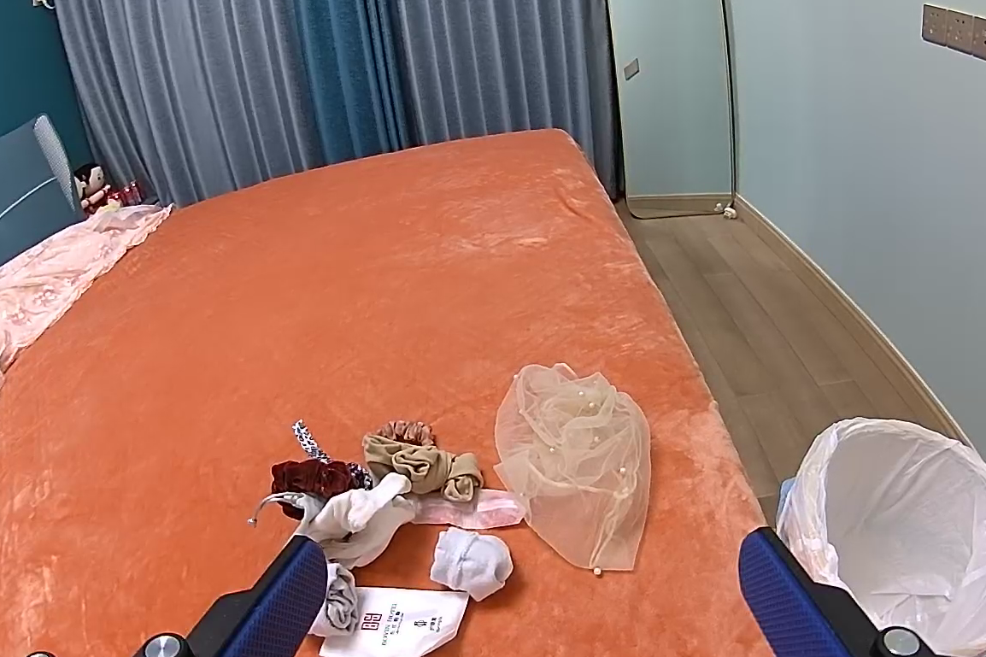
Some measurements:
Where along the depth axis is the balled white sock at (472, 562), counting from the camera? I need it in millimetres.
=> 363 millimetres
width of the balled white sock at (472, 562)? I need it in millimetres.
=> 58 millimetres
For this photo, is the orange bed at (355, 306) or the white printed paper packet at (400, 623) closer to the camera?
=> the white printed paper packet
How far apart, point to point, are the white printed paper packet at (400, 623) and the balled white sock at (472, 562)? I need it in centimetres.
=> 7.5 centimetres
